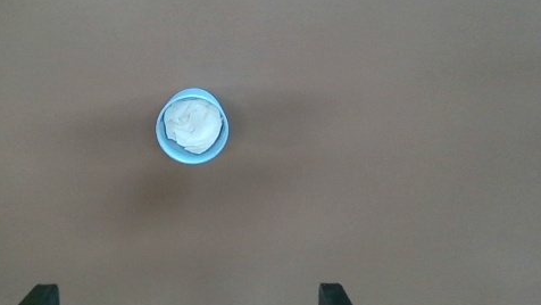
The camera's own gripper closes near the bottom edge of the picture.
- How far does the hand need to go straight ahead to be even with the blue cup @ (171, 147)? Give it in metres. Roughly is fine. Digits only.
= 0.34
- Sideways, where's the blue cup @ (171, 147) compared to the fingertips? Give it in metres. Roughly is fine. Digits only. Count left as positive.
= +0.04
